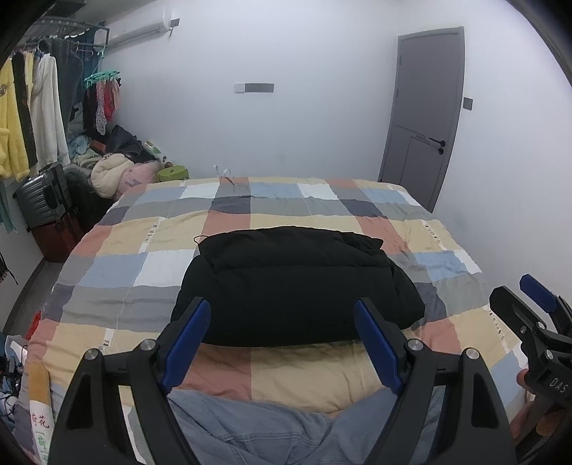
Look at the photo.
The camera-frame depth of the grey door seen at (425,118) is 133.9 centimeters.
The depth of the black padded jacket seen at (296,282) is 42.2 centimeters.
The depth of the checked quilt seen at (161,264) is 62.9 centimeters.
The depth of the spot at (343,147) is 200.5 centimeters.
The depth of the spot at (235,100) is 164.4 centimeters.
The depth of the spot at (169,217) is 84.2 centimeters.
